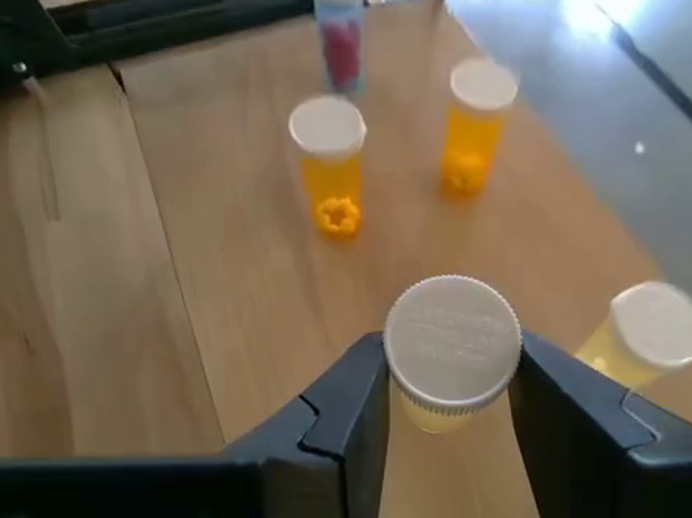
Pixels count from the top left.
Query: With the gripper opened to 59 millimeters, will the white cap at column 452, row 327 fit between the fingers? True or false?
Result: true
Query: Camera-to-white cap at column 452, row 327 range? Report lengths in millimetres. A rough figure will do. Digits only.
Result: 95
